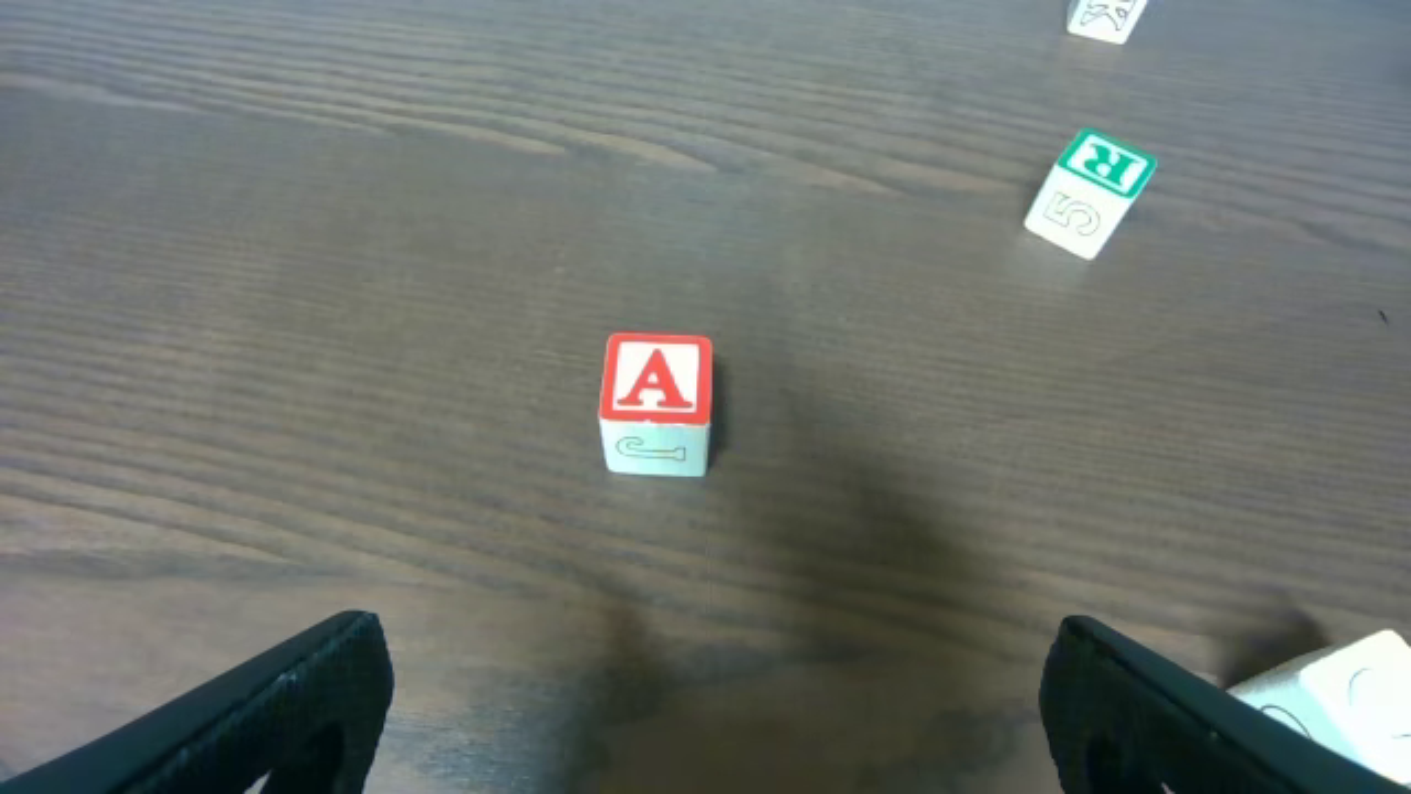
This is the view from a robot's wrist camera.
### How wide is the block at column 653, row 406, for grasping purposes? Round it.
Approx. 3 cm.

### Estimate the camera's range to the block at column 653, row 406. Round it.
Approx. 19 cm.

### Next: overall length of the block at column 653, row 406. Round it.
Approx. 4 cm.

